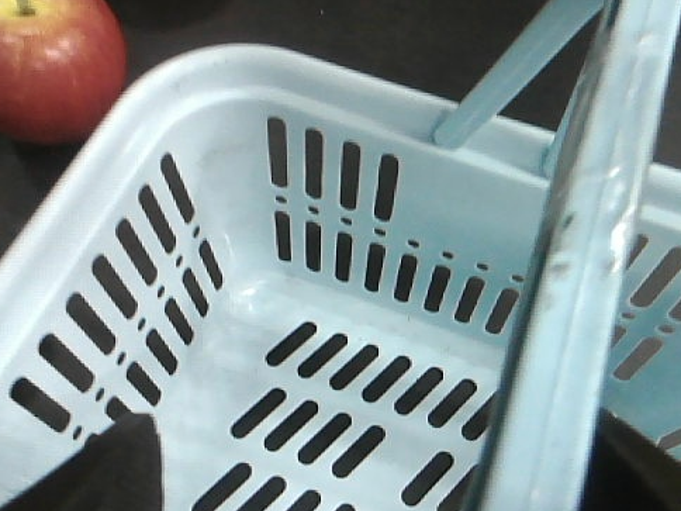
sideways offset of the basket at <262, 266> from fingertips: left by 0.052 m
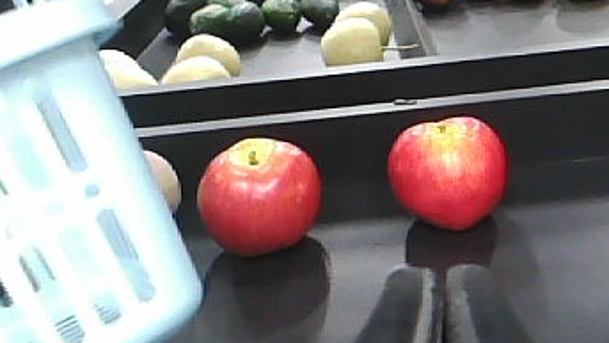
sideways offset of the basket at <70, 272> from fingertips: left by 0.160 m
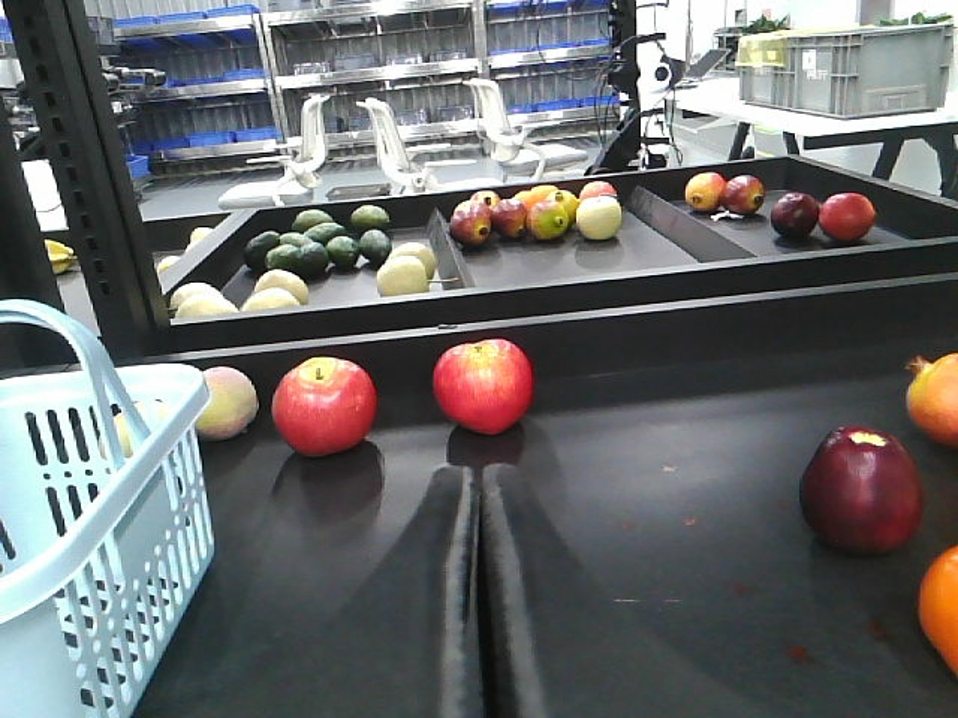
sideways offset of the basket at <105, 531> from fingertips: left by 0.187 m
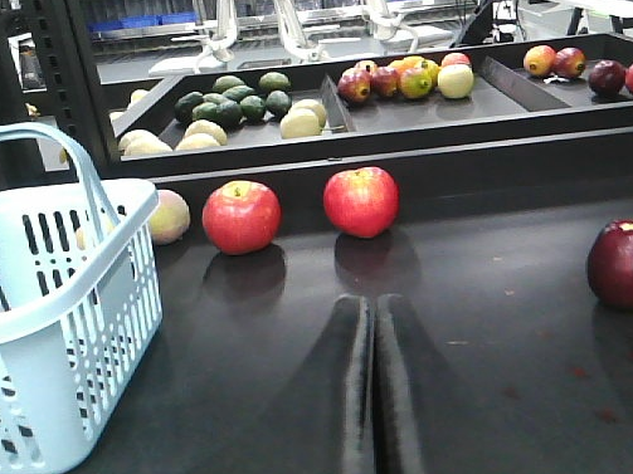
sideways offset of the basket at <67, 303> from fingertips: left by 0.204 m
